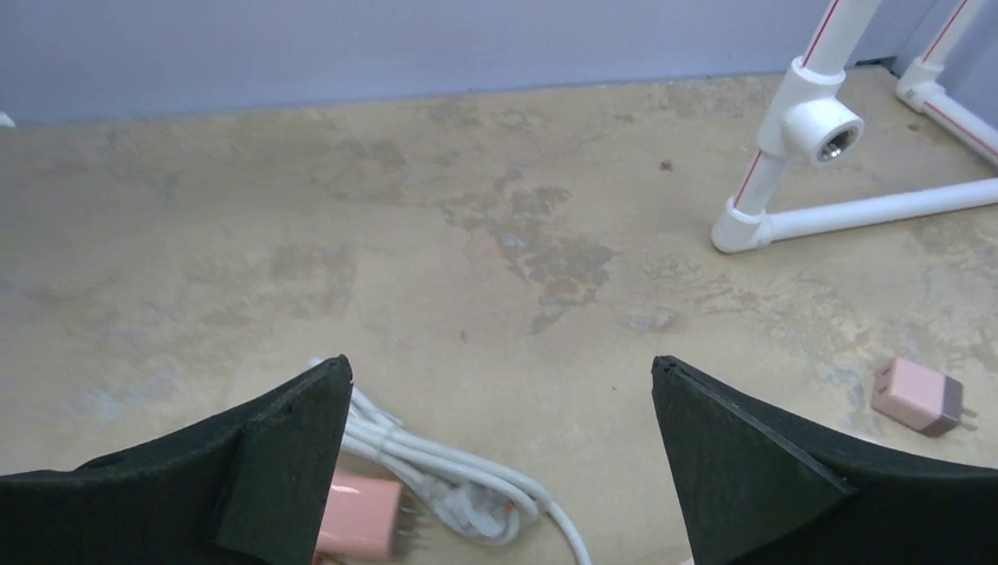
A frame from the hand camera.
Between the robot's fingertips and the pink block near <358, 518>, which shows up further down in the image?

the pink block near <358, 518>

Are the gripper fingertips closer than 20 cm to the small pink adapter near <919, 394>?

no

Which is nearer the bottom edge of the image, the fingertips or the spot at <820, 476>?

the spot at <820, 476>

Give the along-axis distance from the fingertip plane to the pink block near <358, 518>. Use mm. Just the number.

22

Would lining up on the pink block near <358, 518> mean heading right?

no

